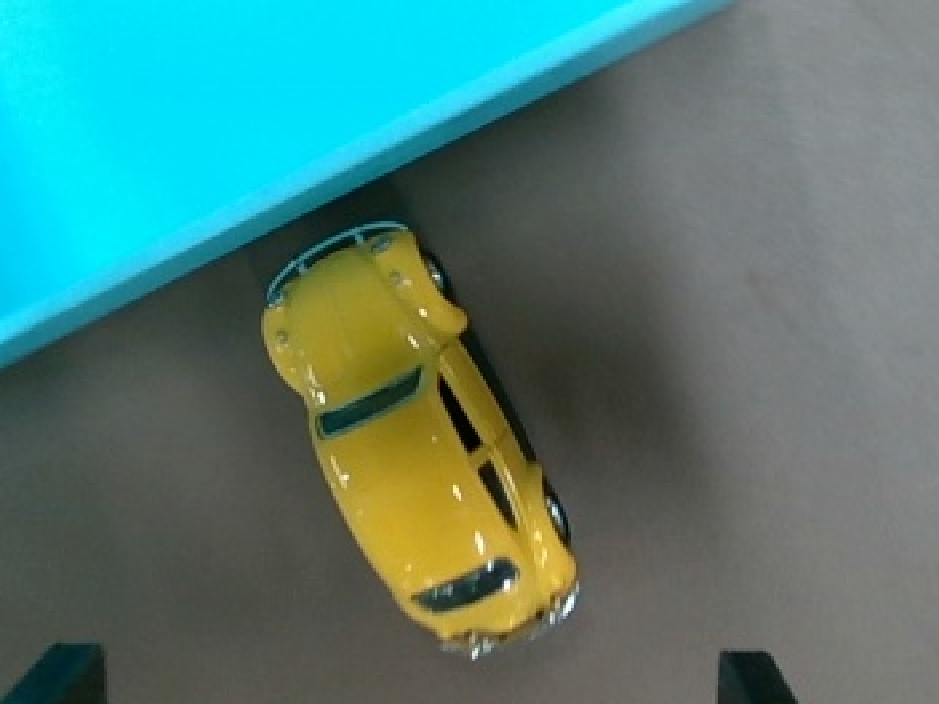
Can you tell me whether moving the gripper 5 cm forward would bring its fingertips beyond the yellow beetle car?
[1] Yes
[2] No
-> [2]
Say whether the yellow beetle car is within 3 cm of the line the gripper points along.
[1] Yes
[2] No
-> [1]
